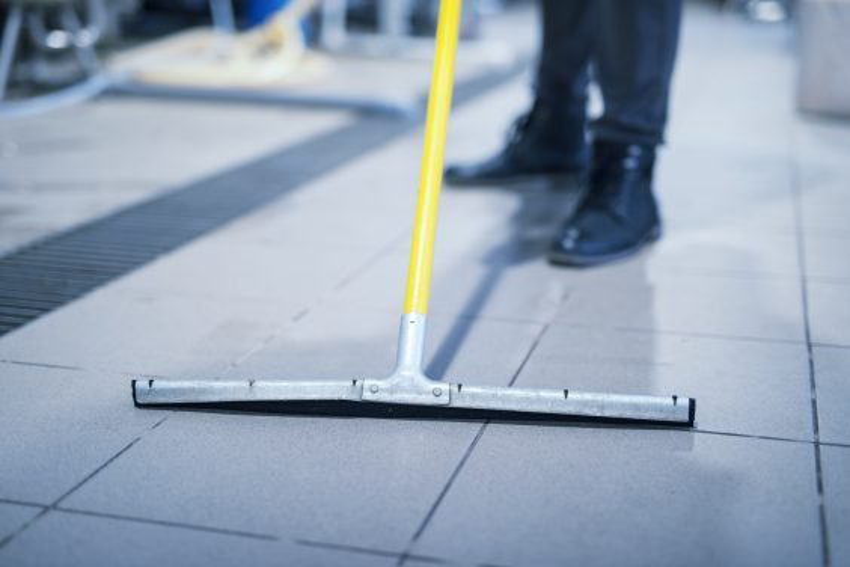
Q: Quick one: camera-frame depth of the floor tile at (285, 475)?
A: about 1.40 m
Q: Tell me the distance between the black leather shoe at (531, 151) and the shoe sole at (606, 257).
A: about 0.48 m
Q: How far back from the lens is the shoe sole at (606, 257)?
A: about 1.98 m
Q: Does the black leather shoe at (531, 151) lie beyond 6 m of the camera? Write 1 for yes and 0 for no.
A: 0
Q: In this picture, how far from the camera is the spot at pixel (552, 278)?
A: about 1.93 m
